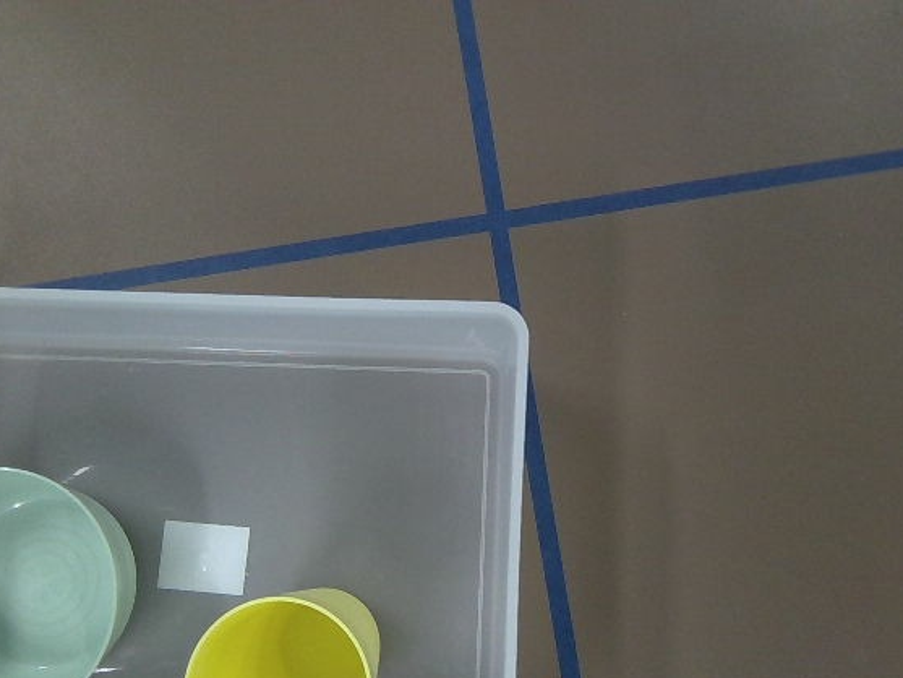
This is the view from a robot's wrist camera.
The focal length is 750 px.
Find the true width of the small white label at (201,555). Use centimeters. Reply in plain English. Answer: 4.4 cm wide.
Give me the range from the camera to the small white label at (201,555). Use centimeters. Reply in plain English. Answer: The depth is 39.6 cm.
